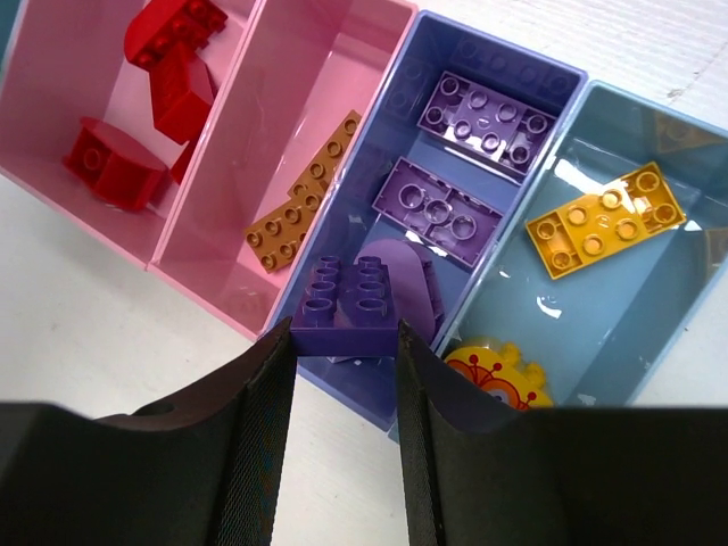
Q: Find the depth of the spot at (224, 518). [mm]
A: 72 mm
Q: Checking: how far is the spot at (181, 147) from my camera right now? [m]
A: 0.304 m
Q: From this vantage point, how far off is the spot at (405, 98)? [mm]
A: 212 mm
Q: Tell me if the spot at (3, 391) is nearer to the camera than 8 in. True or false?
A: False
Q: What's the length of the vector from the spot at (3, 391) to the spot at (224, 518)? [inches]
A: 16.7 in
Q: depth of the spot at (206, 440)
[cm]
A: 6.3 cm
